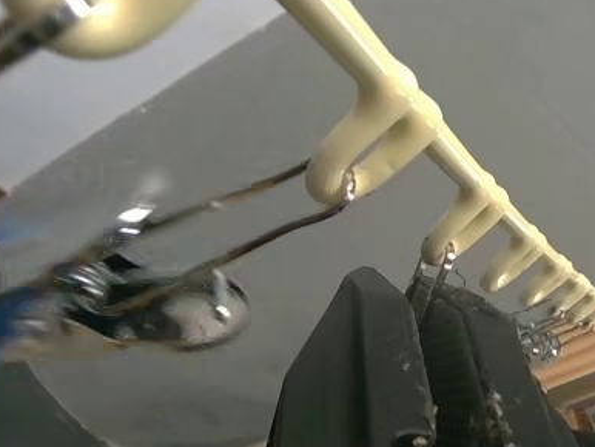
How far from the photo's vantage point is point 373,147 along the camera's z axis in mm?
106

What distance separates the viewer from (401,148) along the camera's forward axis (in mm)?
104

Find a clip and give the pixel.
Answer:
(446, 265)

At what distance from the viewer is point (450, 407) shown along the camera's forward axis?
2.66 inches

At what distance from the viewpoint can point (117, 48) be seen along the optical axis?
74mm

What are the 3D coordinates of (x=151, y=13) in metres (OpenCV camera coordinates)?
(-0.016, -0.024, 0.071)

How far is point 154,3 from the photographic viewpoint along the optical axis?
70 mm

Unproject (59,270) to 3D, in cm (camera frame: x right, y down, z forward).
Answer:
(-5.1, 1.0, 13.4)

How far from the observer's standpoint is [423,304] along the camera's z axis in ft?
0.291

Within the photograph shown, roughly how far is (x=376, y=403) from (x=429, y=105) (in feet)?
0.192

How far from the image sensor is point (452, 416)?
6.7cm

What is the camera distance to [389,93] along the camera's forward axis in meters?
0.095
